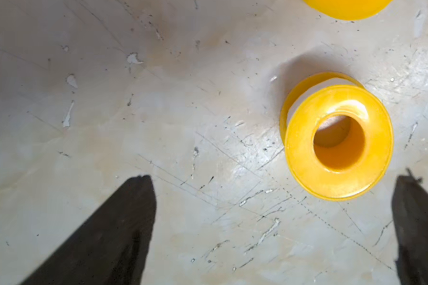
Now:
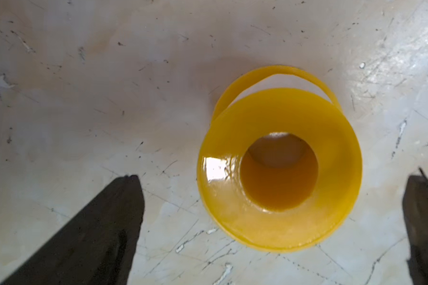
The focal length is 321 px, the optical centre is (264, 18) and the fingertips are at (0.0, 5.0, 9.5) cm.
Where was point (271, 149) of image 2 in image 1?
[331, 128]
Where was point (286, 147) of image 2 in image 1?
[340, 129]
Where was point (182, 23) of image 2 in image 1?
[273, 33]
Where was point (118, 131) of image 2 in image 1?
[213, 106]
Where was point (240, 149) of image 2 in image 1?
[316, 124]
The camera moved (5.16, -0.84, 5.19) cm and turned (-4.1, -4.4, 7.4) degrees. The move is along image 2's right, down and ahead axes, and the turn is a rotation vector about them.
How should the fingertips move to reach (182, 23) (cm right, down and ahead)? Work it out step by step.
In image 1: (273, 33)
Lens distortion: small
Without the rotation = (273, 33) rotated by (4.1, 4.4, -7.4) degrees = (298, 7)
Parallax in x = 298 − 182 = 116 px
Pixels from centre = 298 − 264 = 34 px
Depth = (focal length × move right − pixels from centre × move ahead) / parallax = (321 × 5.16 − 34 × 5.19) / 116 = (1656.36 − 176.46) / 116 = 1479.9 / 116 = 12.8 cm
Right of the camera = (x − centre x) × depth / focal length = (182 − 264) × 12.8 / 321 = -3.3 cm
Down from the camera = (y − centre y) × depth / focal length = (23 − 18) × 12.8 / 321 = 0.2 cm
Offset = (right, down, depth) − fingertips = (-3.3, 0.2, 12.8) − (0.0, 5.0, 9.5) = (-3.3, -4.8, 3.3) cm
Between the fingers? no
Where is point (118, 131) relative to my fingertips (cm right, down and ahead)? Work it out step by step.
In image 1: (213, 106)
Lens distortion: small
Without the rotation = (213, 106) rotated by (4.1, 4.4, -7.4) degrees = (249, 85)
Parallax in x = 249 − 118 = 131 px
Pixels from centre = 249 − 264 = -15 px
Depth = (focal length × move right − pixels from centre × move ahead) / parallax = (321 × 5.16 − (-15) × 5.19) / 131 = (1656.36 − (-77.85)) / 131 = 1734.21 / 131 = 13.2 cm
Right of the camera ≈ -6.1 cm
Down from the camera ≈ 4.4 cm
Offset = (right, down, depth) − fingertips = (-6.1, 4.4, 13.2) − (0.0, 5.0, 9.5) = (-6.1, -0.6, 3.7) cm
Between the fingers? no
